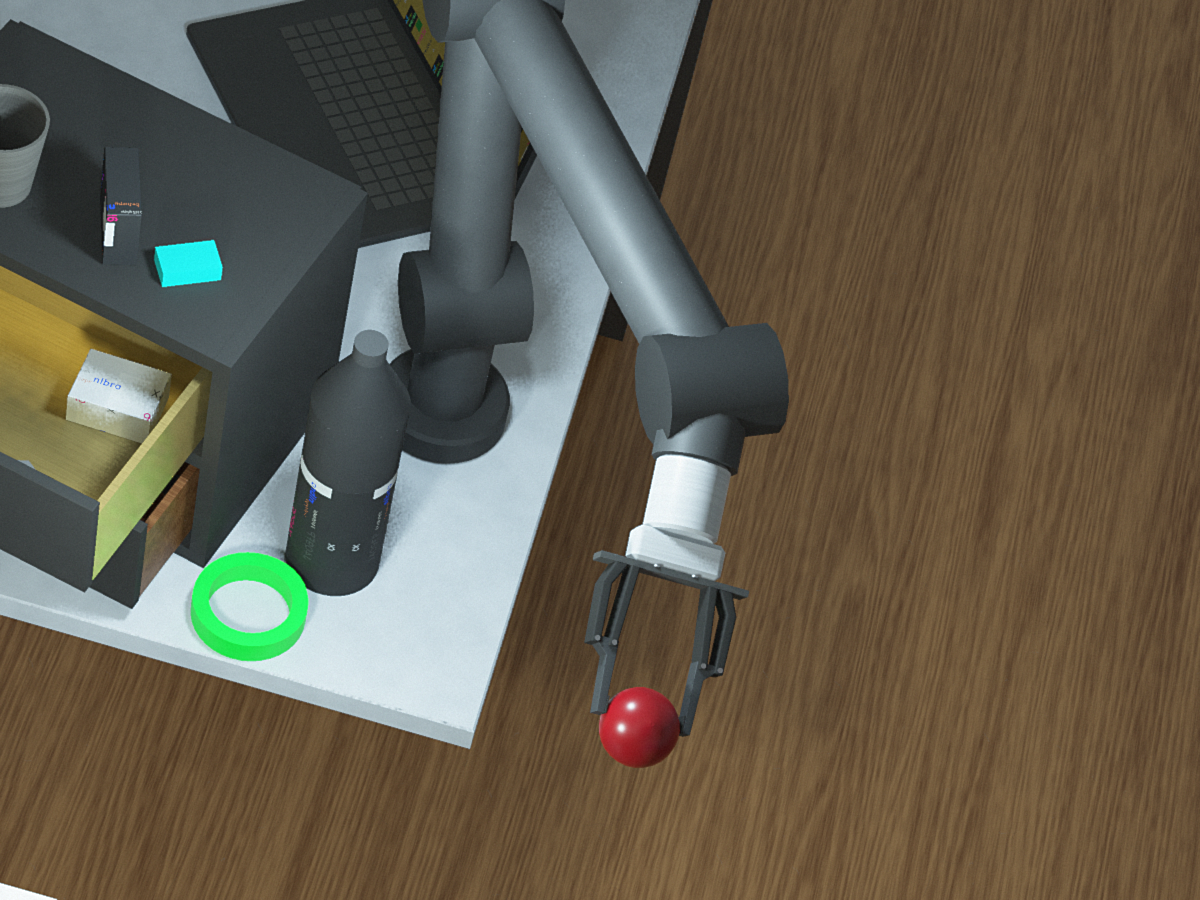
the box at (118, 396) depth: 3.24 meters
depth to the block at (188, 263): 3.20 meters
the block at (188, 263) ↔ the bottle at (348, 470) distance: 0.23 meters
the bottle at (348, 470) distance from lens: 3.23 meters
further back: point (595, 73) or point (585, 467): Point (585, 467)
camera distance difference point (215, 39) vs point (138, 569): 0.51 meters
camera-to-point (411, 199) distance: 3.68 meters
